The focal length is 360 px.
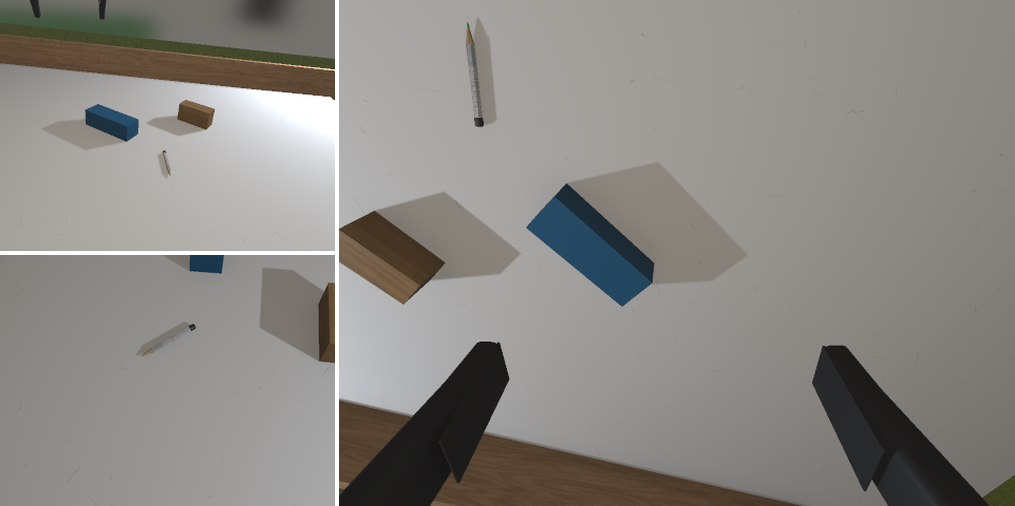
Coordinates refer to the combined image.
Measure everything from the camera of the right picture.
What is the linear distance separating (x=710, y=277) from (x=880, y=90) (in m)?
0.255

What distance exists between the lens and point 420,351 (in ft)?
1.663

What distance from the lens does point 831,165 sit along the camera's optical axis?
0.380 m

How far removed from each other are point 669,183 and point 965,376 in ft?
1.633

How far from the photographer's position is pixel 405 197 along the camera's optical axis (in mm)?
391

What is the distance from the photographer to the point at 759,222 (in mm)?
411

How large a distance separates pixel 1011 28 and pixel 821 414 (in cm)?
50.9

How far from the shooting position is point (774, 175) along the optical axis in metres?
0.384

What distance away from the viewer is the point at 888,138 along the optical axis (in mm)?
368

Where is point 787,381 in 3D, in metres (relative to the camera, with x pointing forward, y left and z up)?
(0.534, -0.160, -0.190)

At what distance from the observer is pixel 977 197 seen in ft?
1.309

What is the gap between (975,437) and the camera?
591 millimetres

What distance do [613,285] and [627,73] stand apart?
0.219m

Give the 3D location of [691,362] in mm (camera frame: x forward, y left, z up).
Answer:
(515, -19, -158)

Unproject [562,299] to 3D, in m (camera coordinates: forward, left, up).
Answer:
(0.461, 0.152, -0.061)

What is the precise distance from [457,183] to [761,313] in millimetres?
400

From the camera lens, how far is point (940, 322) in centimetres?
47.9
